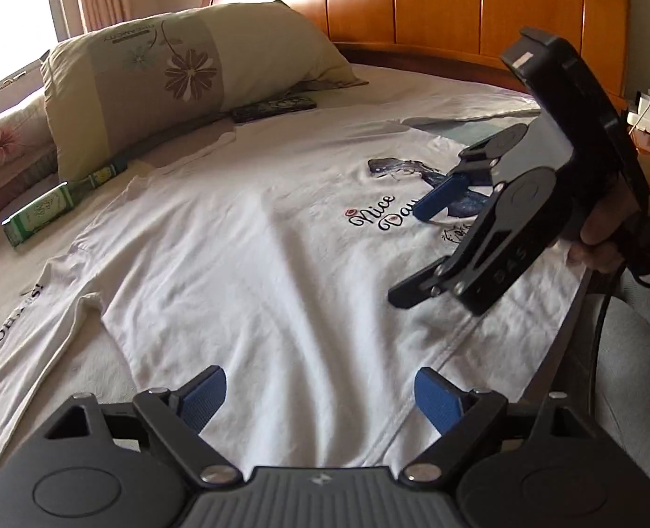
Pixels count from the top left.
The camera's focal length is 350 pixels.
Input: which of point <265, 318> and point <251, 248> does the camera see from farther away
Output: point <251, 248>
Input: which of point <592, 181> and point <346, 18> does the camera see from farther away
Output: point <346, 18>
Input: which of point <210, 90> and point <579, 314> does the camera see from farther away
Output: point <210, 90>
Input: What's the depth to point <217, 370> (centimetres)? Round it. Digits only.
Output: 13
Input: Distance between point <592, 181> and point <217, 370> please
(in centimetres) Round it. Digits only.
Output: 21
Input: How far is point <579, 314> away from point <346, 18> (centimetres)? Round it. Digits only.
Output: 108
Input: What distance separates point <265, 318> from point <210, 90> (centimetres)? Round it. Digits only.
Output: 53
